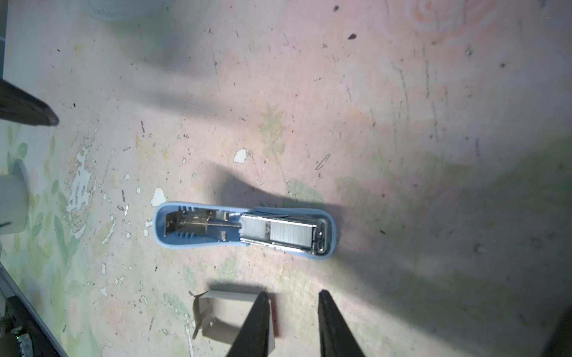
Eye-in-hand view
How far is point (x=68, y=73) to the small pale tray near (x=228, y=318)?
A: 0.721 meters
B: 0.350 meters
B
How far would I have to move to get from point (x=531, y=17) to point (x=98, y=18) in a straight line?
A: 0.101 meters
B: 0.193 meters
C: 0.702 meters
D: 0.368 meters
D
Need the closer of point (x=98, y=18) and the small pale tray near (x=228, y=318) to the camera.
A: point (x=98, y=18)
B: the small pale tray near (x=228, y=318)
B
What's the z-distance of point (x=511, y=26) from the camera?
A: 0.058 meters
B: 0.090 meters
B
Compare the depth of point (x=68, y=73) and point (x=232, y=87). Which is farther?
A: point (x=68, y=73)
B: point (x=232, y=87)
A
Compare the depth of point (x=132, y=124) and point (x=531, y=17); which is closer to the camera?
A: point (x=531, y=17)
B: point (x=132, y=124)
A
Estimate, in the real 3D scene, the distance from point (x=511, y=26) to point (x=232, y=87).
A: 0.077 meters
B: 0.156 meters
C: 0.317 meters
B
